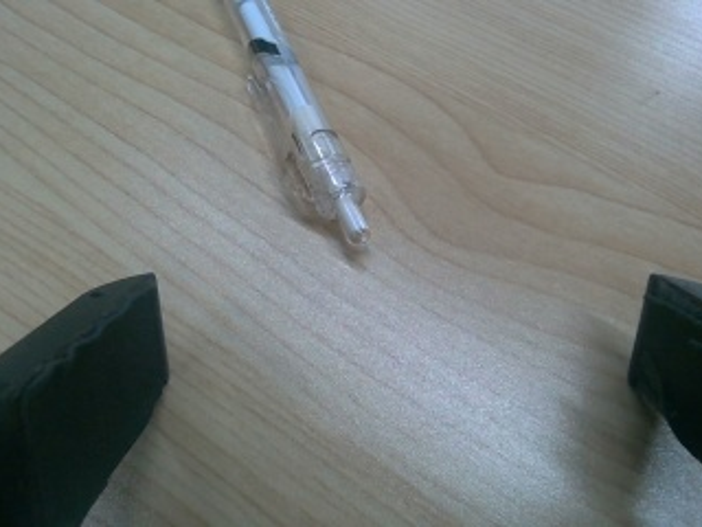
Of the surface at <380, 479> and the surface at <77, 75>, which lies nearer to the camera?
the surface at <380, 479>
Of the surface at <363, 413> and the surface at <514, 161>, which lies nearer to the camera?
the surface at <363, 413>
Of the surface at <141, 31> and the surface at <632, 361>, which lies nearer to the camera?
the surface at <632, 361>
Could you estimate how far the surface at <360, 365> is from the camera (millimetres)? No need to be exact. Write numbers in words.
ninety-nine millimetres
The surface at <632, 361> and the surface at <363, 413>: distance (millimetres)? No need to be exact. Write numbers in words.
fifty-five millimetres
